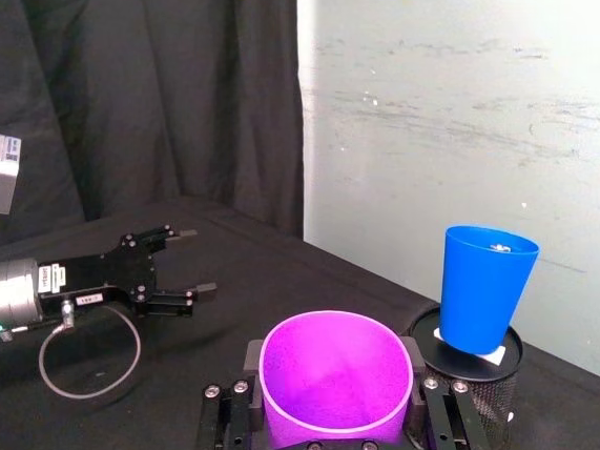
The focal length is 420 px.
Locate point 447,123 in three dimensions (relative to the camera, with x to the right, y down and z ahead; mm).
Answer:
(269, -186, 753)

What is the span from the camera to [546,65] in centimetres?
61.0

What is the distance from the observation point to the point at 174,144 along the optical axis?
2.801 feet

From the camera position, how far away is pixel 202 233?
2.391 ft

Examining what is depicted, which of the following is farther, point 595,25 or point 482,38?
point 482,38

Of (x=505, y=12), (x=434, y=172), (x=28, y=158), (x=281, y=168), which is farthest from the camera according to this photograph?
(x=281, y=168)

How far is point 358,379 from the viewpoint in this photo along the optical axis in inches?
6.52

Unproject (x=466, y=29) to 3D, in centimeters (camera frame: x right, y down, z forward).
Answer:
(27.5, -32.3, 67.6)

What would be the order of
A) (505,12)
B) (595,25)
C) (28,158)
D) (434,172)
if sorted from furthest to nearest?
(434,172), (28,158), (505,12), (595,25)

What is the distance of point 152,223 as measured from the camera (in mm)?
775

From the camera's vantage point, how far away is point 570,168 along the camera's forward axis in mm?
632

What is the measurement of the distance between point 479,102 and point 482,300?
524mm

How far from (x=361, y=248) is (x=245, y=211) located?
0.300 metres

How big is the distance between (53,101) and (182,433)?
1.977 feet

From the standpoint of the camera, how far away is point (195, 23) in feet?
2.567

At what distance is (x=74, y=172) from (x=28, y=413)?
0.485m

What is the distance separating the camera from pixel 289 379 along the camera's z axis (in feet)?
0.537

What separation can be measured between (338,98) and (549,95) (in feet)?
1.387

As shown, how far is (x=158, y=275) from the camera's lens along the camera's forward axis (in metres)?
0.605

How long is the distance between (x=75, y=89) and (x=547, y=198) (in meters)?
0.817

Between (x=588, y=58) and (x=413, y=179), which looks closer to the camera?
(x=588, y=58)

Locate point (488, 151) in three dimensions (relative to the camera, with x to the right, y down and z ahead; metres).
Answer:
(0.327, -0.127, 0.715)

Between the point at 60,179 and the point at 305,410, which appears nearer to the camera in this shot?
the point at 305,410
